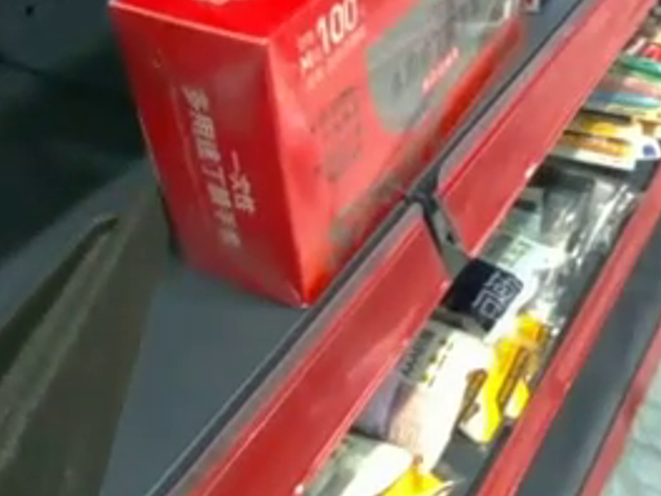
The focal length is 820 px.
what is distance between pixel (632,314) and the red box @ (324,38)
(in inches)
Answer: 44.2 in.
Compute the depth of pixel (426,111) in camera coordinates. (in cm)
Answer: 36.1 cm.
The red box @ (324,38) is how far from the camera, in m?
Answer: 0.278 m.
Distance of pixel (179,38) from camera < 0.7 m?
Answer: Yes.
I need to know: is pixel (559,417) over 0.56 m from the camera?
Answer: Yes.
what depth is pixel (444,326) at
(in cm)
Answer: 73.8 cm.
